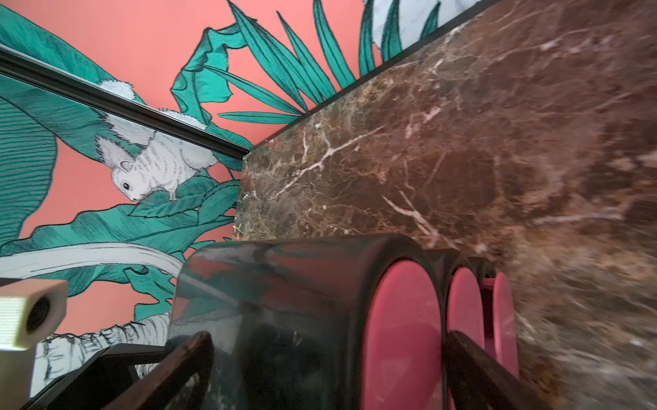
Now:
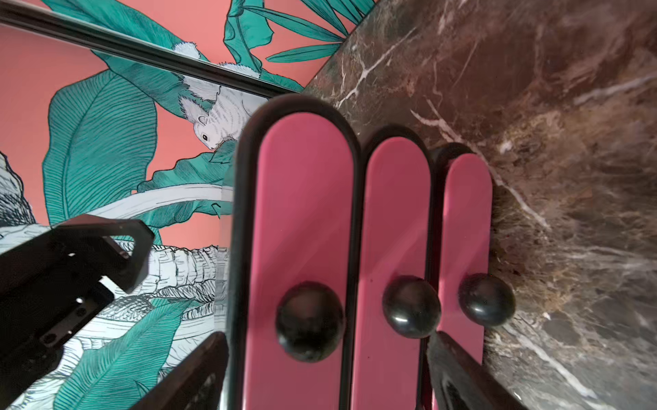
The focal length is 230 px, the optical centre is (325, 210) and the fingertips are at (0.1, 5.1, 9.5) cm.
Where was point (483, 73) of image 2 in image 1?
[452, 181]
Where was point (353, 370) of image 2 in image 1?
out of view
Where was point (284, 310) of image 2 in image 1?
out of view
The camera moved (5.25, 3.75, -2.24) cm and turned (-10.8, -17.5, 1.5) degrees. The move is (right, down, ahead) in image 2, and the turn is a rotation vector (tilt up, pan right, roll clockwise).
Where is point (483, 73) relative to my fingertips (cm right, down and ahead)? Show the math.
Same point in image 1: (452, 181)
Lens distortion: small
Corrected for the turn = (452, 181) rotated by (10.8, 17.5, -1.5) degrees = (576, 114)
Shift in x = 576 − 483 = 93 px
Pixels from centre = 576 − 325 = 251 px
Depth = (focal length × move right − pixels from centre × move ahead) / shift = (230 × 5.25 − 251 × (-2.24)) / 93 = (1207.5 − (-562.24)) / 93 = 1769.74 / 93 = 19.0 cm
Right of the camera ≈ 13.1 cm
Down from the camera ≈ -10.6 cm
Offset = (right, down, depth) − fingertips = (13.1, -10.6, 19.0) − (0.1, 5.1, 9.5) = (13.0, -15.7, 9.5) cm
Between the fingers? no
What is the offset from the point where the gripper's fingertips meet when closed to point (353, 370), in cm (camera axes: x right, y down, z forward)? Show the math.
Same point in image 1: out of view, so can't triangulate
Depth ≈ 12.5 cm
Right of the camera ≈ 1.5 cm
Down from the camera ≈ 8.1 cm
Offset = (right, down, depth) − fingertips = (1.5, 8.1, 12.5) − (0.1, 5.1, 9.5) = (1.4, 3.0, 3.0) cm
Between the fingers? no
